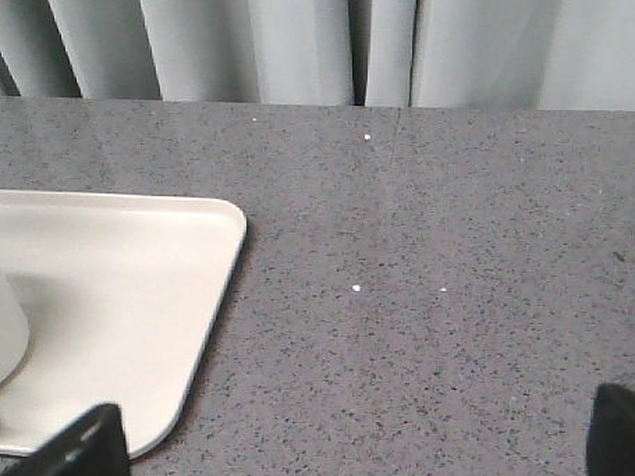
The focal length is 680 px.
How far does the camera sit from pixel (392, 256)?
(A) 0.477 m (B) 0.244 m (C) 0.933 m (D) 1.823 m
(A) 0.477 m
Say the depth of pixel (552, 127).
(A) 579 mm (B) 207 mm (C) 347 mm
(A) 579 mm
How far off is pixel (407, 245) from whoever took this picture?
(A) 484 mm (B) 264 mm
(A) 484 mm
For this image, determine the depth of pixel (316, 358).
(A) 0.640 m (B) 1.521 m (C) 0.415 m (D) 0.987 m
(C) 0.415 m
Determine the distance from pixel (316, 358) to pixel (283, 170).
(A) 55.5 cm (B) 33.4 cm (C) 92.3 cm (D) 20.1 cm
(D) 20.1 cm
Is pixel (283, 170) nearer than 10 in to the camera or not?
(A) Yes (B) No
(B) No
